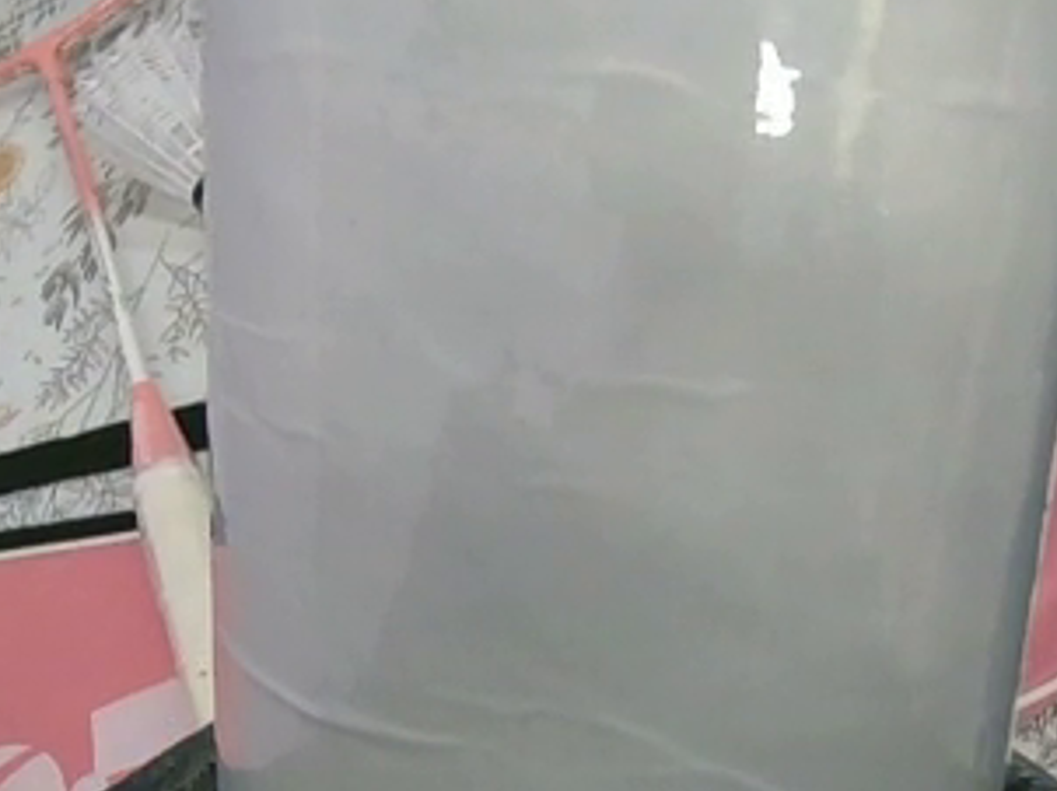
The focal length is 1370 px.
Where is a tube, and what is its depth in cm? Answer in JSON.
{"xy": [659, 71], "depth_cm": 7.1}
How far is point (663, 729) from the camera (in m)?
0.08
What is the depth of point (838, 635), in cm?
8.2
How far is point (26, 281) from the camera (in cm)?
53.2
